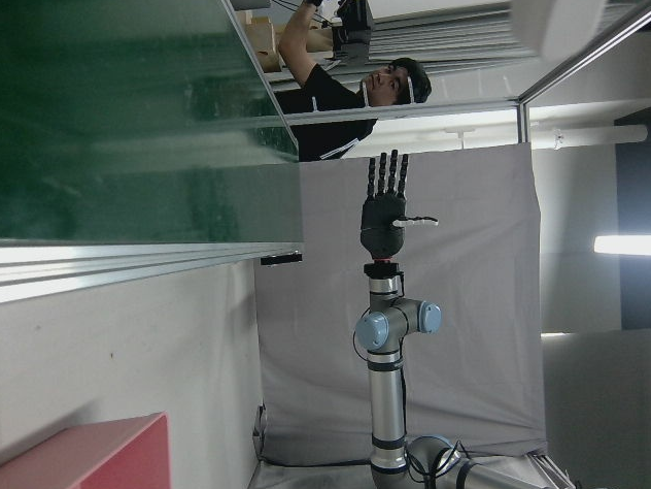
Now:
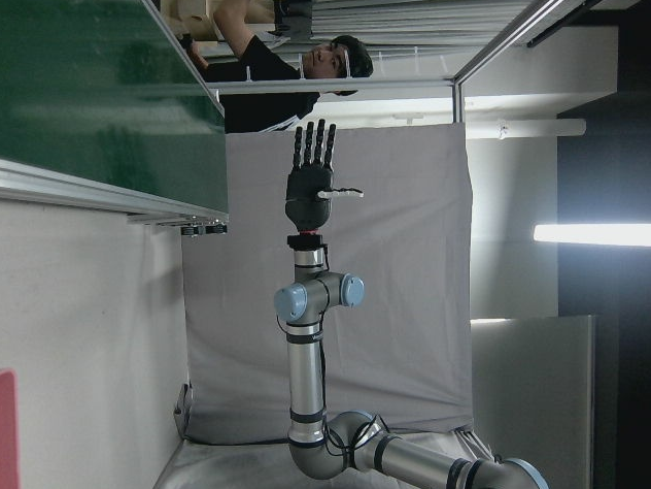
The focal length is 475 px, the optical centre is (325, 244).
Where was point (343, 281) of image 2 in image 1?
[421, 308]
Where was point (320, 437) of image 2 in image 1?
[402, 464]
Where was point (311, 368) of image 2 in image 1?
[393, 395]
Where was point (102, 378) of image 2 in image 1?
[201, 406]
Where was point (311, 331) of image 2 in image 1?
[392, 359]
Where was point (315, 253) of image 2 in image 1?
[391, 280]
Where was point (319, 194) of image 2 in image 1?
[394, 223]
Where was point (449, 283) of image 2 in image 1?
[519, 304]
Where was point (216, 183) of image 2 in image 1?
[296, 216]
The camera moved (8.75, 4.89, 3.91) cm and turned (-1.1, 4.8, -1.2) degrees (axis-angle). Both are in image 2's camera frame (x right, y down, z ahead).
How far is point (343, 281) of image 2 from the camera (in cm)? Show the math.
Same point in image 1: (421, 308)
Lens distortion: small
Corrected for the turn = (421, 308) rotated by (1.1, -4.8, 1.2) degrees = (379, 300)
Disparity in x = 379 − 343 = 36 px
Pixels from centre = 379 − 325 = 54 px
Depth = (focal length × move right − pixels from centre × move ahead) / disparity = (475 × 8.75 − 54 × 3.91) / 36 = (4156.25 − 211.14) / 36 = 3945.11 / 36 = 109.6 cm
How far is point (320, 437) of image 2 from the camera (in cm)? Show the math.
Same point in image 1: (402, 464)
Lens distortion: small
Corrected for the turn = (402, 464) rotated by (1.1, -4.8, 1.2) degrees = (357, 452)
Disparity in x = 357 − 320 = 37 px
Pixels from centre = 357 − 325 = 32 px
Depth = (focal length × move right − pixels from centre × move ahead) / disparity = (475 × 8.75 − 32 × 3.91) / 37 = (4156.25 − 125.12) / 37 = 4031.13 / 37 = 108.9 cm
